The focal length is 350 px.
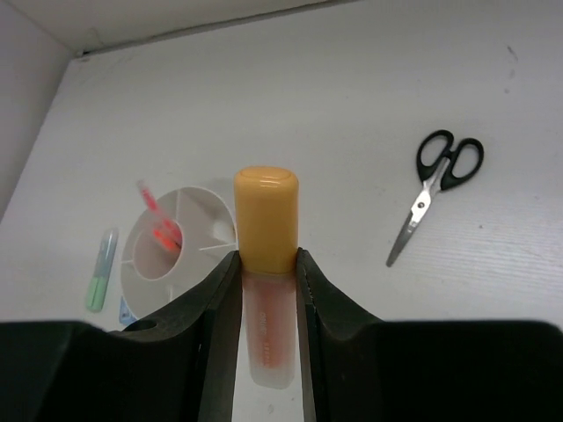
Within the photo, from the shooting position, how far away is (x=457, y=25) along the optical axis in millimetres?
414

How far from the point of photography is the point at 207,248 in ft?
1.08

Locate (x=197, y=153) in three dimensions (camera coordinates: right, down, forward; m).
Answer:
(-0.126, -0.089, 0.513)

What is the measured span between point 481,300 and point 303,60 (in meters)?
0.38

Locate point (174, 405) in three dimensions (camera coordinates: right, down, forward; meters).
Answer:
(-0.019, 0.034, 0.060)

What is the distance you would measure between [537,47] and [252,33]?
0.39m

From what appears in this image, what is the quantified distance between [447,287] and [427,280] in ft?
0.06

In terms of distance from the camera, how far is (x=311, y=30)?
1.661 ft

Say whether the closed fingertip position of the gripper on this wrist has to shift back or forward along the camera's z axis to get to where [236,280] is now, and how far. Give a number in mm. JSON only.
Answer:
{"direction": "back", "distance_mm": 33}

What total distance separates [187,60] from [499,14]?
18.25 inches

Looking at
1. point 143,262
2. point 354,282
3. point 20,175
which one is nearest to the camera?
point 143,262

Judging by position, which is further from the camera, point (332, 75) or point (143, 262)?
point (332, 75)

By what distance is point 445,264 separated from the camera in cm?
33.4

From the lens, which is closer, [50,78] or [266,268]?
[266,268]

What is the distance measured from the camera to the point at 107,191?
566 millimetres

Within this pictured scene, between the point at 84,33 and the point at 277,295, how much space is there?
83.3 cm

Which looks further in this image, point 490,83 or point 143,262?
point 490,83

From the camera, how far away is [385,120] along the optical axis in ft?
1.34

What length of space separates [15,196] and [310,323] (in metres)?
0.80

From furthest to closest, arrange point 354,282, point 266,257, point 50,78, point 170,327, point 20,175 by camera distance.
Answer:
point 50,78
point 20,175
point 354,282
point 266,257
point 170,327

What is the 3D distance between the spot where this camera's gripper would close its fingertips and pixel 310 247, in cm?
24.9

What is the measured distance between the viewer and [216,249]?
330mm

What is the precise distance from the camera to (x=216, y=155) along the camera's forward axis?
49.7 cm

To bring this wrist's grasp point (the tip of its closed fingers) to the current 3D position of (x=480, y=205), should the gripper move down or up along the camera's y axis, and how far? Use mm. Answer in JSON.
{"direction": "up", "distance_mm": 27}

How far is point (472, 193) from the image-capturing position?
34.5cm

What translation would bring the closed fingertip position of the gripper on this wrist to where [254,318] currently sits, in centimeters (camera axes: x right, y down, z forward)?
(-0.7, 2.6, 0.2)

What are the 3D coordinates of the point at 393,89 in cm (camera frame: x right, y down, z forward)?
(13.4, -15.1, 41.9)
